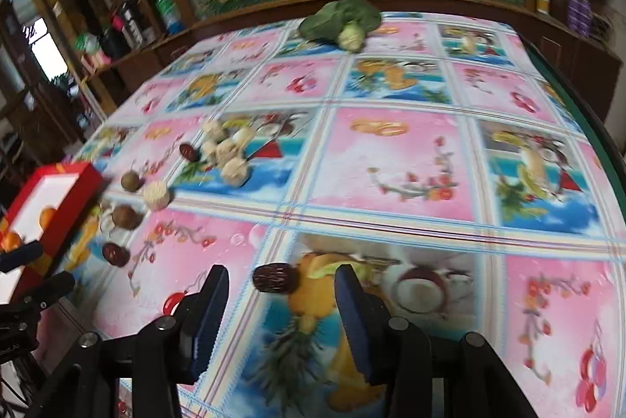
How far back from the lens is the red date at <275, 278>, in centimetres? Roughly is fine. approximately 16 centimetres
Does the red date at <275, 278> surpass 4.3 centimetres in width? nope
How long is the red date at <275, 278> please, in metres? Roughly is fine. approximately 0.03 metres
